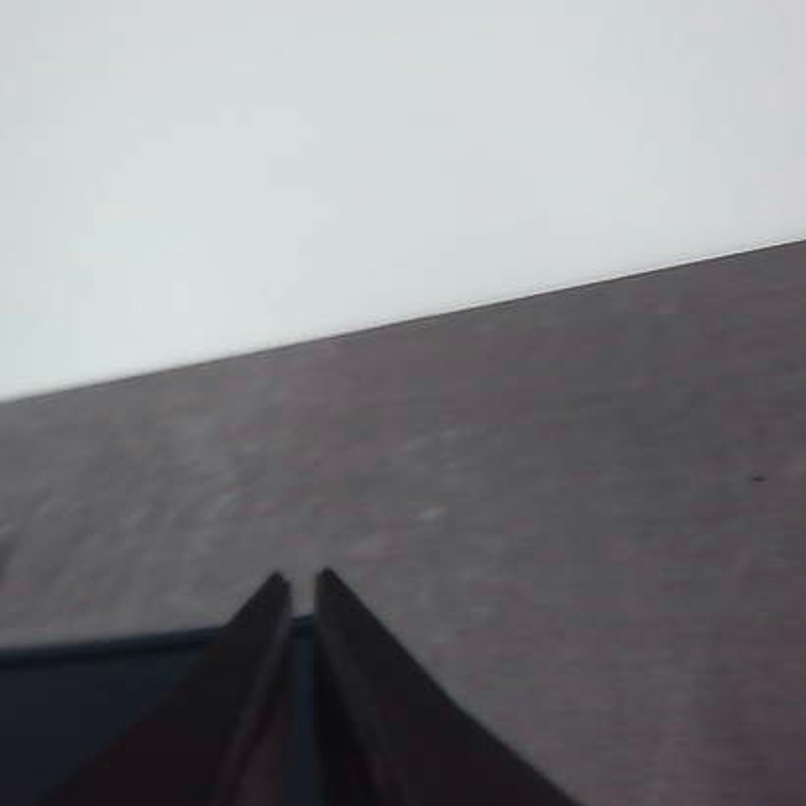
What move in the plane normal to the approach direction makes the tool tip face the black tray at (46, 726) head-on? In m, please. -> 0.137 meters to the left, 0.273 meters down
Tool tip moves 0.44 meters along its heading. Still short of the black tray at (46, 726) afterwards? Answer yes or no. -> no
